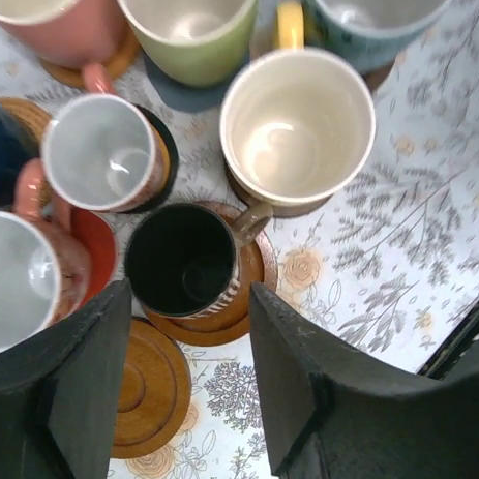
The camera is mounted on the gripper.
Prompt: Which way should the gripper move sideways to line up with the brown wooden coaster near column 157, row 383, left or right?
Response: left

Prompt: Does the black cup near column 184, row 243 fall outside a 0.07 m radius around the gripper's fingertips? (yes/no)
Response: yes

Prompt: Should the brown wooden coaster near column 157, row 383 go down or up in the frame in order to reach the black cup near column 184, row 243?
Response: up

